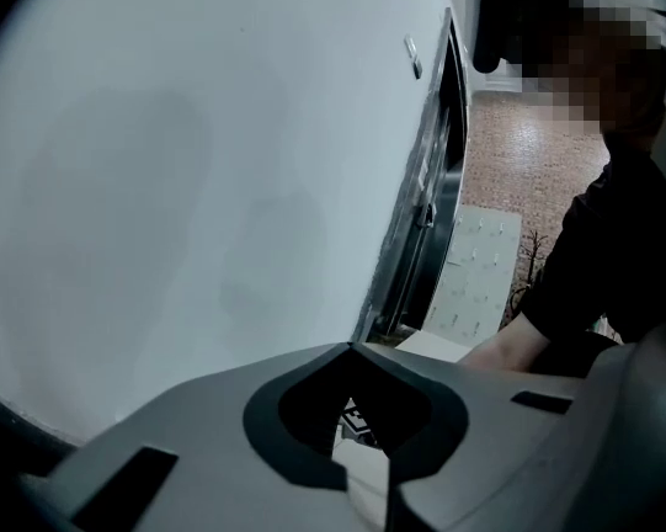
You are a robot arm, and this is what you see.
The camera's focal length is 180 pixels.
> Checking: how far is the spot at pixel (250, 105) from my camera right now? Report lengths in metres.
0.183
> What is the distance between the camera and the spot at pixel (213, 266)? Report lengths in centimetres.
22.7
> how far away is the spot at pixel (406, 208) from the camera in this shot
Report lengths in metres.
0.617
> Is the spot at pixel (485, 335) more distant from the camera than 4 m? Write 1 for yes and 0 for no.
0
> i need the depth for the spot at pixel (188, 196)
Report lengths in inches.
7.0
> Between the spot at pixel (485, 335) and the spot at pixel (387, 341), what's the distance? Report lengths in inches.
53.5
